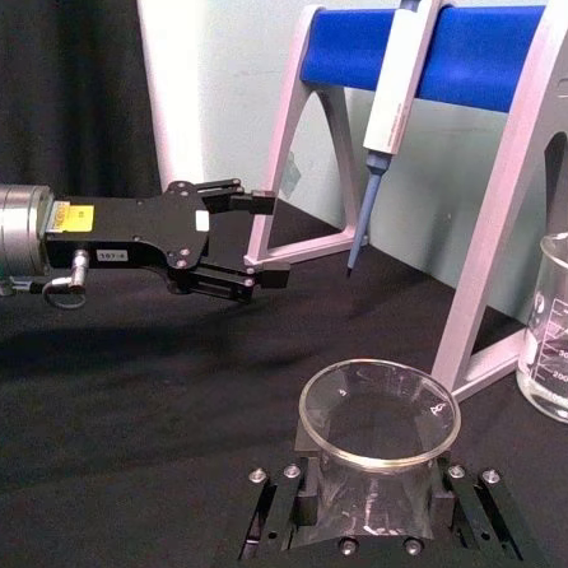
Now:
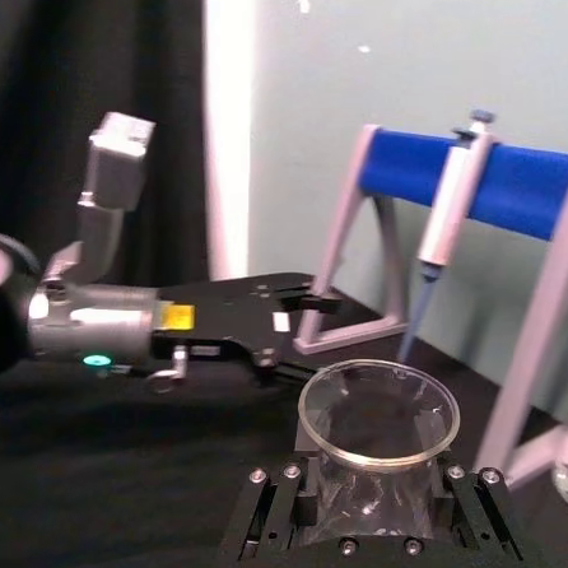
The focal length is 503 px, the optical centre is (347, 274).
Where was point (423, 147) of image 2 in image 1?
[367, 22]
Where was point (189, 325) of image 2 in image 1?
[89, 226]
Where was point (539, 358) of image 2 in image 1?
[497, 247]
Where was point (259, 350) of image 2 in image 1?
[174, 252]
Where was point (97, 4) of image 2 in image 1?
out of view
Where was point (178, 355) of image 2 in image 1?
[78, 261]
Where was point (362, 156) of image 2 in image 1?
[304, 42]
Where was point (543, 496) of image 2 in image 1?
[505, 399]
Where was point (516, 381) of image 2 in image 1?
[472, 275]
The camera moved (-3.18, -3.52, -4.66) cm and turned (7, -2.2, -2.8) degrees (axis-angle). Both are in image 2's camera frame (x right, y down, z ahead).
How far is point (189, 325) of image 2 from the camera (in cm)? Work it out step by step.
In image 1: (89, 226)
Lens distortion: small
Corrected for the turn = (89, 226) rotated by (-7, 2.2, 2.8) degrees = (115, 276)
Parallax in x = 115 - 189 = -74 px
Pixels from centre = 115 - 347 = -232 px
Depth = (focal length * move right - pixels from centre * move ahead) / parallax = (503 * (-3.18) - (-232) * (-4.66)) / (-74) = (-1599.54 - 1081.12) / (-74) = -2680.66 / (-74) = 36.2 cm
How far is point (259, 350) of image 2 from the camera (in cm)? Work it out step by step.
In image 1: (174, 252)
Lens distortion: small
Corrected for the turn = (174, 252) rotated by (-7, 2.2, 2.8) degrees = (195, 306)
Parallax in x = 195 - 259 = -64 px
Pixels from centre = 195 - 347 = -152 px
Depth = (focal length * move right - pixels from centre * move ahead) / parallax = (503 * (-3.18) - (-152) * (-4.66)) / (-64) = (-1599.54 - 708.32) / (-64) = -2307.86 / (-64) = 36.1 cm
